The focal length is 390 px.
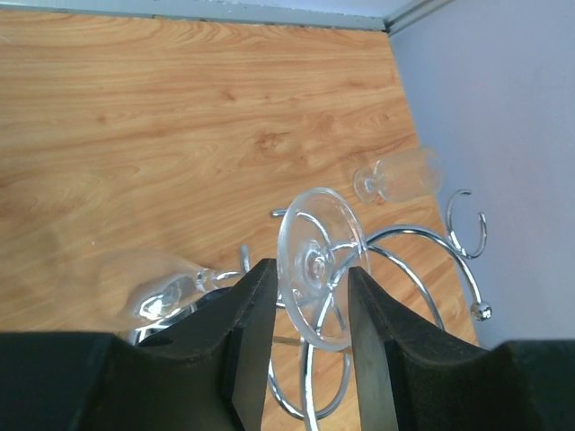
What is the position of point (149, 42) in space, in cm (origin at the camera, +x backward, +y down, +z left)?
(-40.4, -17.6, 14.0)

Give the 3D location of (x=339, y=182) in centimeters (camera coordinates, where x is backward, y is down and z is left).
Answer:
(-56.1, -4.7, -7.6)

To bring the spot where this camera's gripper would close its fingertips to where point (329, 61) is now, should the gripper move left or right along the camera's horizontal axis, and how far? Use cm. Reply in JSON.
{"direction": "right", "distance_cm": 5.5}

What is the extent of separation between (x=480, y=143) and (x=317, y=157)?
0.370 m

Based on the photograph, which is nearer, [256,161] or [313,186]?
[256,161]

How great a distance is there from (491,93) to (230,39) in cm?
47.8

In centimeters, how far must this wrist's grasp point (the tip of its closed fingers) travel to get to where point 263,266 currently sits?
2.4

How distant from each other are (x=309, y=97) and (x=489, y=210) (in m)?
0.439

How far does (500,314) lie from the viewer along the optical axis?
0.778 meters

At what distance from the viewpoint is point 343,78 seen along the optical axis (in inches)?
23.78

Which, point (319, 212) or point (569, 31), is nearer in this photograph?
point (319, 212)

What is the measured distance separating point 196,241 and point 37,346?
377 mm

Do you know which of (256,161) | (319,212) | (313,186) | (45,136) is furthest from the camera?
(313,186)

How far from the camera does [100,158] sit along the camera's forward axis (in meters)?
0.357

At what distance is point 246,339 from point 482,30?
2.476 ft

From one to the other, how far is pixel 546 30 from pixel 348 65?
32.1 centimetres

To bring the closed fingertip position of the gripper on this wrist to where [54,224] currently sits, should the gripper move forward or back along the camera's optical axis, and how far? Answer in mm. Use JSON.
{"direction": "forward", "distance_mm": 177}

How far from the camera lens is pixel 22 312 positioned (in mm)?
304

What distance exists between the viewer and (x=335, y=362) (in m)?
0.502

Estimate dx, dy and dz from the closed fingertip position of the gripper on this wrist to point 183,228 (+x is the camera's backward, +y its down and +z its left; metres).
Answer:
(-0.249, -0.007, 0.113)

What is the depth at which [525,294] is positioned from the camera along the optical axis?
2.395ft

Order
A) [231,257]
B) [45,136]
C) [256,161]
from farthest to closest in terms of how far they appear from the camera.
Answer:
[256,161], [231,257], [45,136]

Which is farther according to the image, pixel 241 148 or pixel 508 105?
pixel 508 105

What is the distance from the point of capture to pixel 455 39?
0.688 m

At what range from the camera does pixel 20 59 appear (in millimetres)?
329

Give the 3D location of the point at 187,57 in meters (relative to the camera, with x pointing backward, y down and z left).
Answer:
(-0.430, -0.173, 0.108)

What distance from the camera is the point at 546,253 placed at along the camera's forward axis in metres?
0.681
